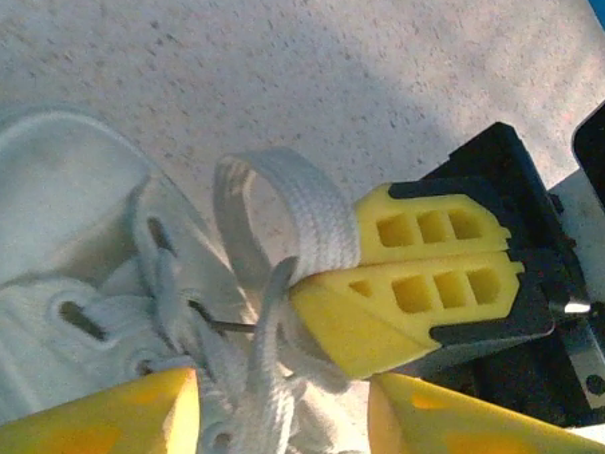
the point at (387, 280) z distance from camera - 14.2 cm
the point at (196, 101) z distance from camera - 25.7 cm
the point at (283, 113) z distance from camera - 29.0 cm
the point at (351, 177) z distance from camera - 31.3 cm
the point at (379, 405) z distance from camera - 8.7 cm
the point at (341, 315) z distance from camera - 14.0 cm
